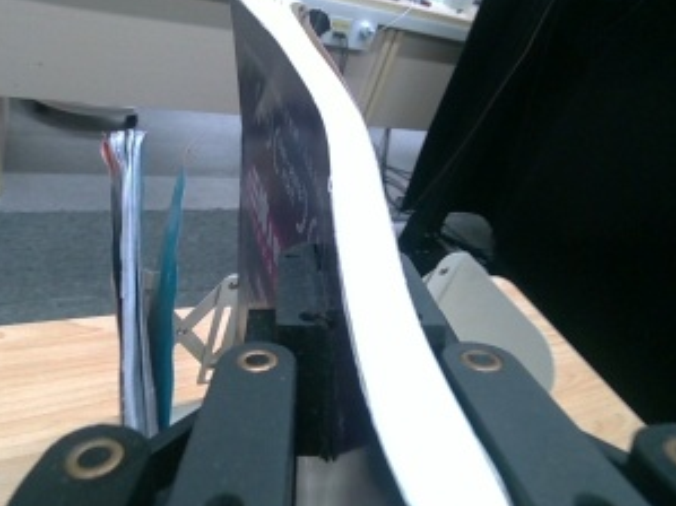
<question>Tell me the distance from the viewpoint to the spot at (19,152). (Unit: feet) Number only.</question>
<answer>5.1</answer>
<question>how far past the white page block at (374,312) is the spot at (446,98), depth-wise
(Unit: feet) Number only.</question>
<answer>4.7</answer>
<question>Taking 7 feet as the threshold, is the spot at (148,100) beyond it from the camera?</question>
<answer>no</answer>
<question>How far does the camera sit from the spot at (471,407), in feet? Number only.</question>
<answer>0.2</answer>
